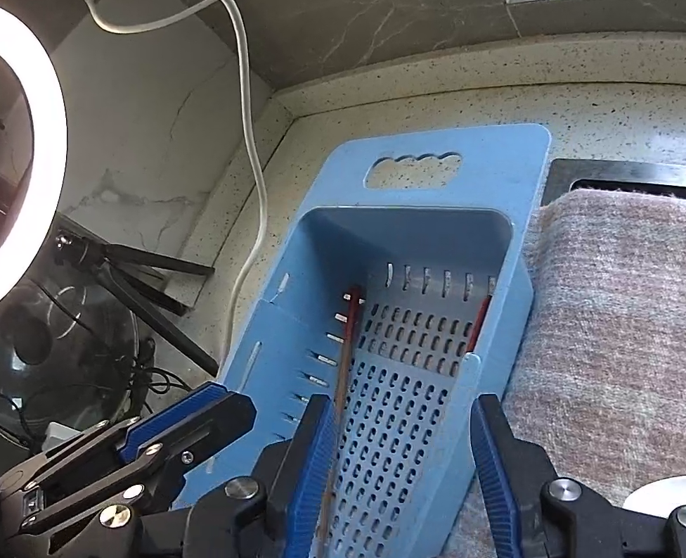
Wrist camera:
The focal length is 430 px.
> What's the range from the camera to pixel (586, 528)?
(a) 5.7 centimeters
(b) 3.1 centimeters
a
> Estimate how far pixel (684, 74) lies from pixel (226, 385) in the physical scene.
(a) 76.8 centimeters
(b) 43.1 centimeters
b
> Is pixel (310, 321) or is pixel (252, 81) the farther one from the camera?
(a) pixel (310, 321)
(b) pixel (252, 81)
b
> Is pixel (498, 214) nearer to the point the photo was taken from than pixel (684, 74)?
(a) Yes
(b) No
a
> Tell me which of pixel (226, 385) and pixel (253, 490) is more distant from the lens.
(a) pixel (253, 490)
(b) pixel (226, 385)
b
